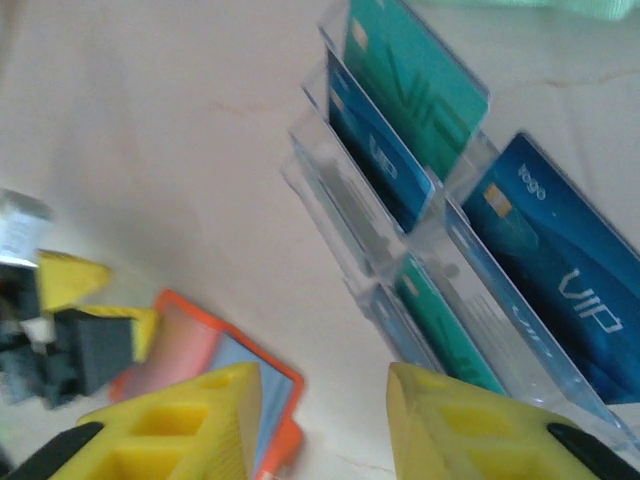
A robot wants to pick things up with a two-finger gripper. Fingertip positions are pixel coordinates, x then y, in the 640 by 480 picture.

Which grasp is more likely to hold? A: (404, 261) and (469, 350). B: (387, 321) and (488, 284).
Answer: B

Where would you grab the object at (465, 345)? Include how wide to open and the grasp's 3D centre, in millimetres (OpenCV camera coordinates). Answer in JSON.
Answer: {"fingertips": [[386, 324], [492, 286]], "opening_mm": 56, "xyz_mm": [60, 34, 198]}

